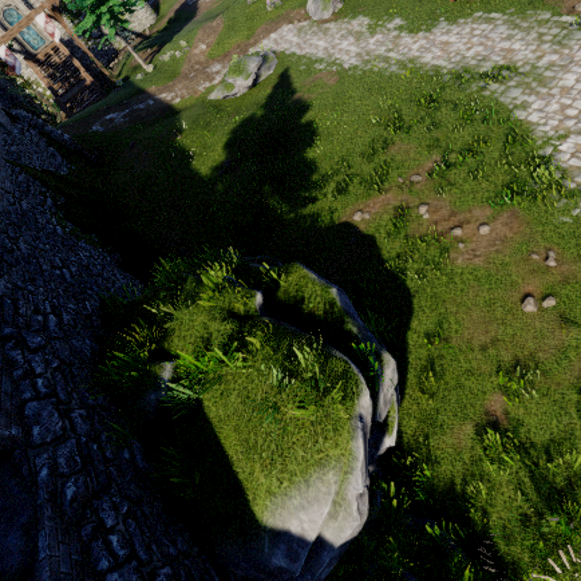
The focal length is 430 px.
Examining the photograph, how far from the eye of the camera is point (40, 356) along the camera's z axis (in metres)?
7.61

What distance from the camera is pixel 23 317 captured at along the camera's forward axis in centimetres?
821

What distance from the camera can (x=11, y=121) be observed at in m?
18.5

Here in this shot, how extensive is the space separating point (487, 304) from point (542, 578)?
486 centimetres

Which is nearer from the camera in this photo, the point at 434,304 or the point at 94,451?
the point at 94,451

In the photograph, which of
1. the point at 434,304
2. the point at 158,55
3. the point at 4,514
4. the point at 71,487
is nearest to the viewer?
the point at 4,514

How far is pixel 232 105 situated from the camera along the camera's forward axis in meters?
21.8

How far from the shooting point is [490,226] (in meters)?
10.7

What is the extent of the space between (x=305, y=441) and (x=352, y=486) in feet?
2.81

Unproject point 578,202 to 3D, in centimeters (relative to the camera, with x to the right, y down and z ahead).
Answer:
(664, -207, 996)

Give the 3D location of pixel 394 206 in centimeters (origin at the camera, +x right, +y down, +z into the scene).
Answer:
(306, -253, 1261)

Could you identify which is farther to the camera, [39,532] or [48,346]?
[48,346]

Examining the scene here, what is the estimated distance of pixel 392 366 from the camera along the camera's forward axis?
771cm

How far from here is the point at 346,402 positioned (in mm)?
6659

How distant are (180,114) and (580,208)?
20366 millimetres

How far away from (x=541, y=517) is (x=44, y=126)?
79.1 ft

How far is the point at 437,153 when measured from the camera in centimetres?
1293

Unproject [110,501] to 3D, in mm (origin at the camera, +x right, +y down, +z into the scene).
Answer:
(-2691, 3086, 6676)

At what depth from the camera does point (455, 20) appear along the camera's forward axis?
16314 millimetres

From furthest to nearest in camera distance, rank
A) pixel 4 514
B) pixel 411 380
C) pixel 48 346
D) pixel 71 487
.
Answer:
pixel 411 380 → pixel 48 346 → pixel 71 487 → pixel 4 514

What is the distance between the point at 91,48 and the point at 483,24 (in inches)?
1503

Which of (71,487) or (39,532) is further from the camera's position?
(71,487)

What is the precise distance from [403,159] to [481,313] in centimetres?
604
